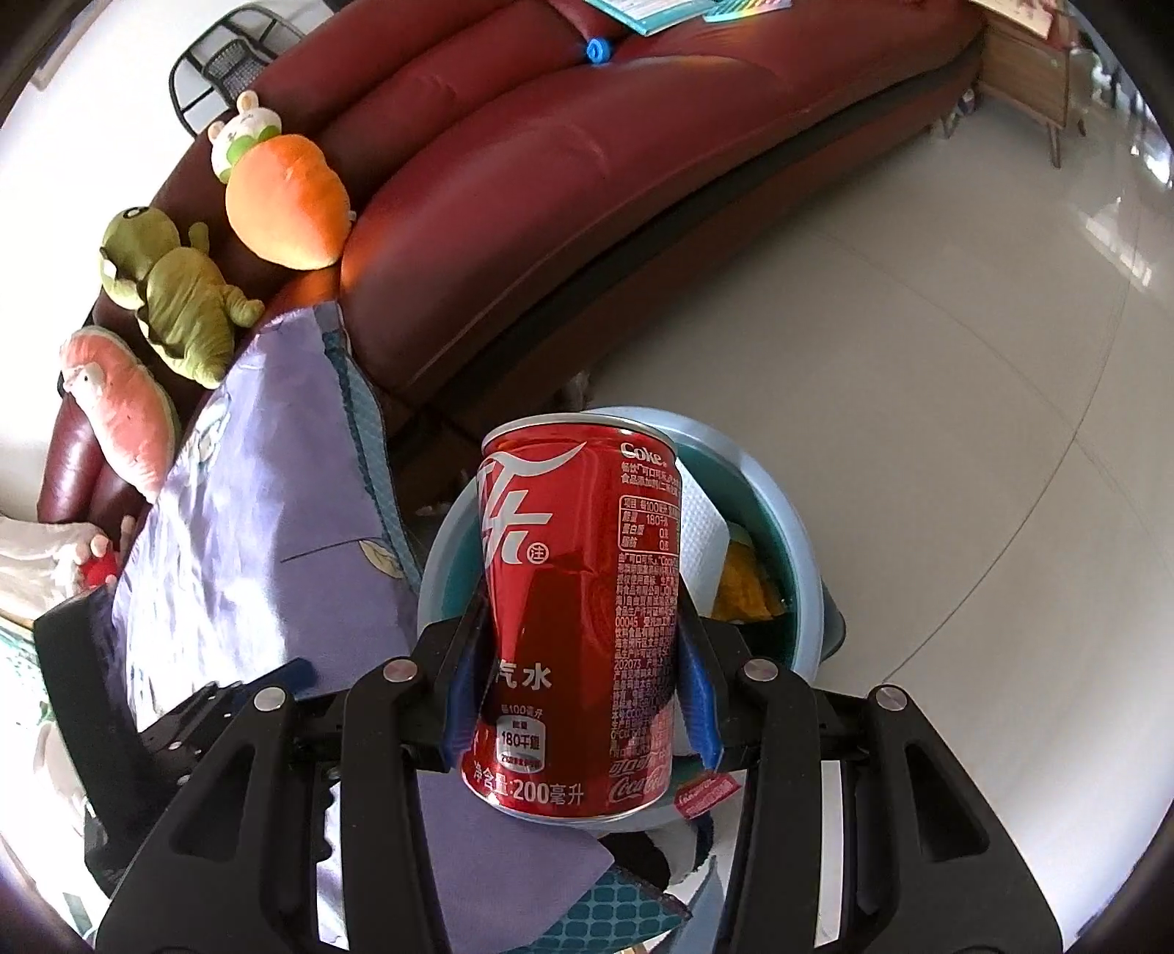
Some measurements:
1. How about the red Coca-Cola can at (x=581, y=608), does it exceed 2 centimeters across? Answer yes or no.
yes
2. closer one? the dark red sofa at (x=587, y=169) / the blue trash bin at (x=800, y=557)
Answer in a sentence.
When the dark red sofa at (x=587, y=169) and the blue trash bin at (x=800, y=557) are compared by distance to the camera, the closer is the blue trash bin.
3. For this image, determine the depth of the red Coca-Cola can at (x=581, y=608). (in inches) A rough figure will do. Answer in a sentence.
Measured from the camera, the red Coca-Cola can at (x=581, y=608) is 3 inches away.
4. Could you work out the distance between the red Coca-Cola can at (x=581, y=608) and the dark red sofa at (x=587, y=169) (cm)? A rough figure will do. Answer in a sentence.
The red Coca-Cola can at (x=581, y=608) and the dark red sofa at (x=587, y=169) sit about 53 centimeters from each other.
